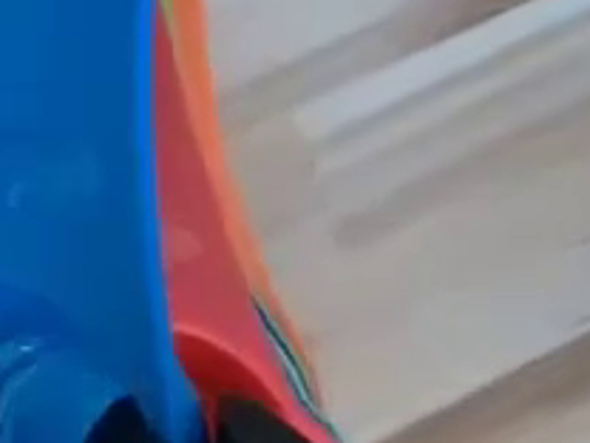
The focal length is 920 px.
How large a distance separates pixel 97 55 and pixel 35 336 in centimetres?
3.6

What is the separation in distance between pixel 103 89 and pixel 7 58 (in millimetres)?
13

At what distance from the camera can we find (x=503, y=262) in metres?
0.259

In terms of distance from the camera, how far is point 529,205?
0.262 meters

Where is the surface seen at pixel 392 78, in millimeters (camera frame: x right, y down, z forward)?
(23, -36, 246)

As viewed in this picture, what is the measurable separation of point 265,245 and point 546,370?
0.088 metres

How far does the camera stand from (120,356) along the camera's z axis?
0.098 meters

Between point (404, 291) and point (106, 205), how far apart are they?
157 mm

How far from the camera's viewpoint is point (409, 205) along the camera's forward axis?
249 mm

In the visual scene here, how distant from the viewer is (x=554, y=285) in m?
0.266

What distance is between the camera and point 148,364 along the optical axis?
9.6 centimetres

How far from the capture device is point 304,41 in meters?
0.237

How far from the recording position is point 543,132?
26.3 cm

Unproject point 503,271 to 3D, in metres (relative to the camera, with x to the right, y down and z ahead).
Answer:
(0.053, 0.014, 0.260)

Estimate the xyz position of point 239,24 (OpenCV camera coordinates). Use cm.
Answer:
(-1.5, -4.8, 23.0)

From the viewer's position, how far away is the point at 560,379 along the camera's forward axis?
26.7cm
